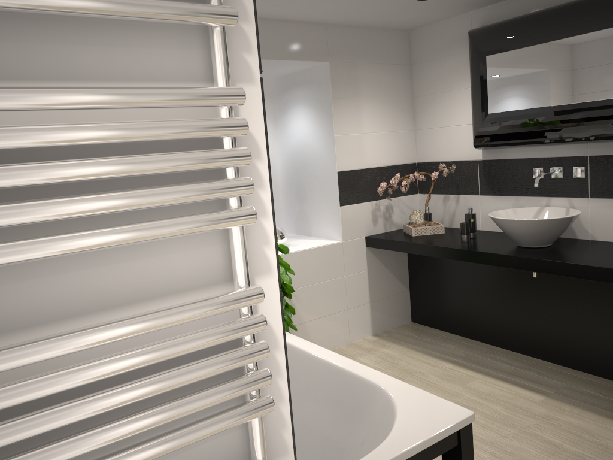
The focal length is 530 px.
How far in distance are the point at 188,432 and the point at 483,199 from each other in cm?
389

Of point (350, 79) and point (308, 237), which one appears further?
point (308, 237)

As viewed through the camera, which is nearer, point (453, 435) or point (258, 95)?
point (258, 95)

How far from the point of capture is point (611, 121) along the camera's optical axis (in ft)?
10.1

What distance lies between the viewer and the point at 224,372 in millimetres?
613

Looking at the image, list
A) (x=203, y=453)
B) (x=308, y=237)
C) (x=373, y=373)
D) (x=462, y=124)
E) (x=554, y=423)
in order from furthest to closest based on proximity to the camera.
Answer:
(x=308, y=237)
(x=462, y=124)
(x=554, y=423)
(x=373, y=373)
(x=203, y=453)

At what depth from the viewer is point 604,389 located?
10.6 ft

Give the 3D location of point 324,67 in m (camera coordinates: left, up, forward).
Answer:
(-0.14, 1.13, 4.13)

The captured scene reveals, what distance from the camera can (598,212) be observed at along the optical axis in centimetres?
345

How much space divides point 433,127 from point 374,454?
3340mm

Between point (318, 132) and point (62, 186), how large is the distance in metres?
3.81

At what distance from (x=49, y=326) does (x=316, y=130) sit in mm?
3868

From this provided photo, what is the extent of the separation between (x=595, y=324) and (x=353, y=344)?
1769 millimetres

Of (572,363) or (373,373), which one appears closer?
(373,373)

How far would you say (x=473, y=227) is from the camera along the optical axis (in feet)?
12.7

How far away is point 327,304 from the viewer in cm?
417

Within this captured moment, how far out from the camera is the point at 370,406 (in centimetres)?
207

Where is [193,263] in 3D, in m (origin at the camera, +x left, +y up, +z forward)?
(0.14, -0.06, 0.63)

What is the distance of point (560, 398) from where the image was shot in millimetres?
3171

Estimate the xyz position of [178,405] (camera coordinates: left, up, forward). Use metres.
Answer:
(0.14, -0.21, 0.58)

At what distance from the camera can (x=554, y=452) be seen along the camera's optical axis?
264cm

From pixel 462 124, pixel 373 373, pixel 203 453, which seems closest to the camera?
pixel 203 453

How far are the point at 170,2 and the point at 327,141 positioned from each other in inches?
145
